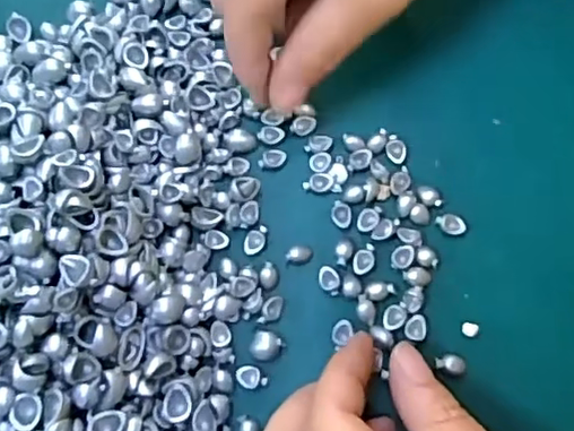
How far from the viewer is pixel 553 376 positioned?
24.8cm

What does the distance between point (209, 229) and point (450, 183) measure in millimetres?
96

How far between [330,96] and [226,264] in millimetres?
79

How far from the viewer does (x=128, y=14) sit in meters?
0.28

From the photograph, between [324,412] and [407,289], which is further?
[407,289]

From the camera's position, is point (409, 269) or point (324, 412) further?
point (409, 269)

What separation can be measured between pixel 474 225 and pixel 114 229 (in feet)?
0.44

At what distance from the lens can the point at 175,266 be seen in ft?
0.84

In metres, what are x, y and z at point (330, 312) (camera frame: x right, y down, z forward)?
(0.017, 0.035, 0.256)

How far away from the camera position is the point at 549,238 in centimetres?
25.6

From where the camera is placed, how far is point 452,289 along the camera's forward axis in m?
0.26

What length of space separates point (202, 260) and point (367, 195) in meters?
0.07

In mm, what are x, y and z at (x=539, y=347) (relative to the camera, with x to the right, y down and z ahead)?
(93, 47, 250)

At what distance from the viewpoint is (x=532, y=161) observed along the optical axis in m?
0.26

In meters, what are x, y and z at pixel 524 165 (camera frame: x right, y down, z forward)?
(0.094, -0.020, 0.260)

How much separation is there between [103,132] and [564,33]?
7.61 inches

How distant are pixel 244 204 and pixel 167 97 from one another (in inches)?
2.13

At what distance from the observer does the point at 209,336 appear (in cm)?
25.4

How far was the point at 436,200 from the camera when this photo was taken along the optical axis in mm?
258

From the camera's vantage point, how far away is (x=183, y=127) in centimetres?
26.7

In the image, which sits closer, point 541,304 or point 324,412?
point 324,412
